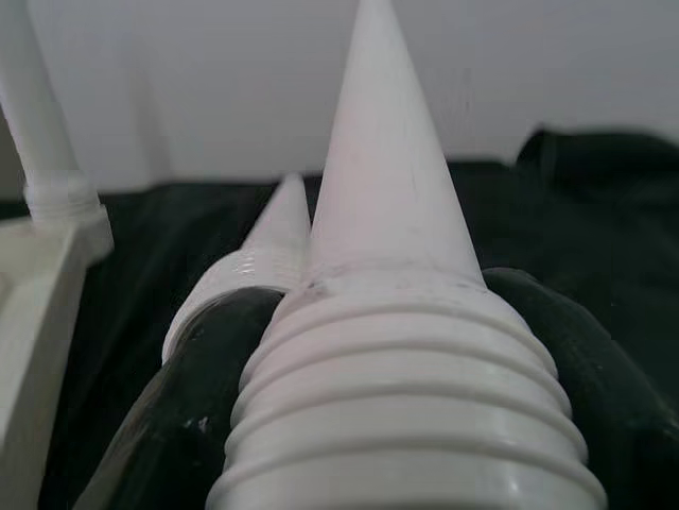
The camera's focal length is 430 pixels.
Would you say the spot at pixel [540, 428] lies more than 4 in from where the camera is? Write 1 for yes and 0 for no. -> 0
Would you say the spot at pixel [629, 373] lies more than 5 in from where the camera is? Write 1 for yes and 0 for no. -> 0
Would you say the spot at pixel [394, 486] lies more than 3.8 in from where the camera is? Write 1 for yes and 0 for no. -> 0
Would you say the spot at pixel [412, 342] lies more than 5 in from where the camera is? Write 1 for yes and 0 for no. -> 0
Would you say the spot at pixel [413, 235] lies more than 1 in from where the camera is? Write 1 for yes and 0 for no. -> 1
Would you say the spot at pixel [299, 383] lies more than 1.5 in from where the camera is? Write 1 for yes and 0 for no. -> 1
